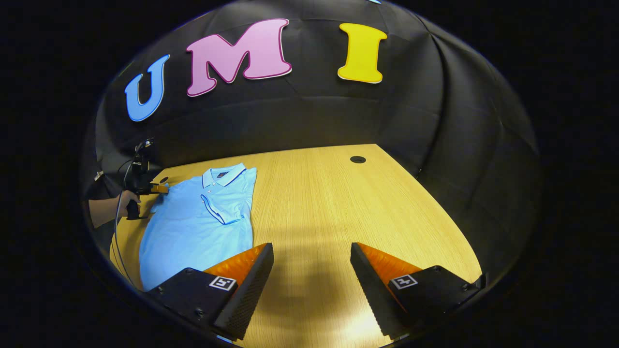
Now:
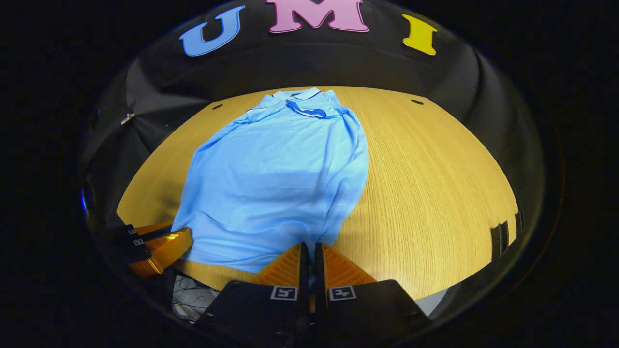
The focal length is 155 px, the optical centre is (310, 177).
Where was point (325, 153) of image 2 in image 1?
hidden
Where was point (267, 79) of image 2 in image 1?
[203, 151]
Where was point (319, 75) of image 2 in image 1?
[249, 142]
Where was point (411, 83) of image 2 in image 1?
[355, 131]
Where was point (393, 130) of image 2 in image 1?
[292, 235]
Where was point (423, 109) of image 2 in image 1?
[359, 170]
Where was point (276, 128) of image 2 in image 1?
[188, 232]
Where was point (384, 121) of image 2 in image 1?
[288, 218]
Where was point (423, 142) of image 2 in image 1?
[329, 248]
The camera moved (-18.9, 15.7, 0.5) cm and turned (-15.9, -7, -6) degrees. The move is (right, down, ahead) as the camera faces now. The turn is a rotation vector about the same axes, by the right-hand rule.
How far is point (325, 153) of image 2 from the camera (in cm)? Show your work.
In image 1: hidden, so can't triangulate
Depth: about 24.2 cm
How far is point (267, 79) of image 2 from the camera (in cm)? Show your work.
In image 1: (203, 151)
Lens distortion: too large to triangulate
Depth: about 53.6 cm
